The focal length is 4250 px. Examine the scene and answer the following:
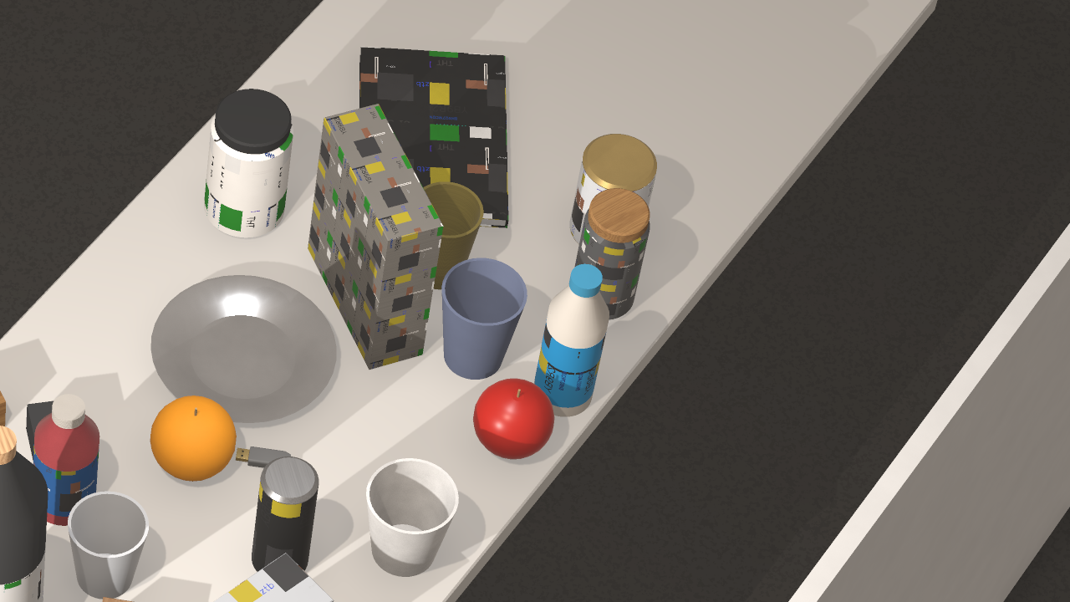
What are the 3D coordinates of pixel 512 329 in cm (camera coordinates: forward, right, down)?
(406.1, -2.2, 2.7)

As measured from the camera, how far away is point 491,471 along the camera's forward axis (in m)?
4.053

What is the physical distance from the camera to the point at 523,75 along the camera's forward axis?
4.366 metres

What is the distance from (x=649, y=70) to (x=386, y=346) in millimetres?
488

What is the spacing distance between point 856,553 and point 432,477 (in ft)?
1.403

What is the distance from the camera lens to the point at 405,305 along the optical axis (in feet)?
13.283

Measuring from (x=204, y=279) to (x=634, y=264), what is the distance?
42.1 cm

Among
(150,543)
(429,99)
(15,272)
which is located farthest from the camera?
(15,272)

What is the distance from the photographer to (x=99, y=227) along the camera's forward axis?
498.6 centimetres

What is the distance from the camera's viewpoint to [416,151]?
14.007ft

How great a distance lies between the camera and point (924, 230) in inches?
202.14

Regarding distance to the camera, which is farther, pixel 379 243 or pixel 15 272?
pixel 15 272

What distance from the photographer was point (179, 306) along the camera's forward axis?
13.487ft

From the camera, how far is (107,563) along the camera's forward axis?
3850 mm

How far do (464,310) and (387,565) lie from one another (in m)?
0.298

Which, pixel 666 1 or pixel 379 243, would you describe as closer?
pixel 379 243

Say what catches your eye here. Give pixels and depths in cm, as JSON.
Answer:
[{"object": "cup", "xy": [480, 315], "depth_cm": 413.1}, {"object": "book", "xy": [445, 117], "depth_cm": 430.2}]

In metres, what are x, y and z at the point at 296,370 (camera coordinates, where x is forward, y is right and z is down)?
(4.092, -0.230, 0.067)
